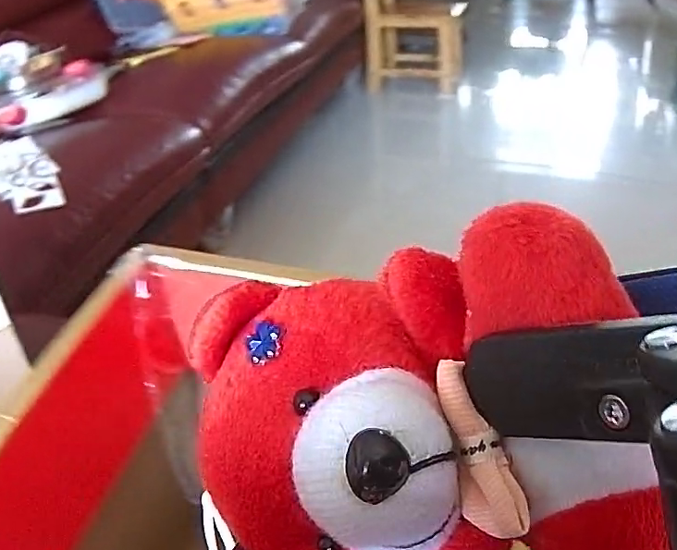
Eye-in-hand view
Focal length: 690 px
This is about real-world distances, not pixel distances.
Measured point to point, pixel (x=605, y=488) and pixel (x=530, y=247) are 39 millimetres apart.
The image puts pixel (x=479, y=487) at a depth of 106 millimetres.
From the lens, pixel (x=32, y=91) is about 1336 millimetres away.
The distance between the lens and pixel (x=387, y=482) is 103 millimetres.
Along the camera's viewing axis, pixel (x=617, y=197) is 1831 millimetres out.
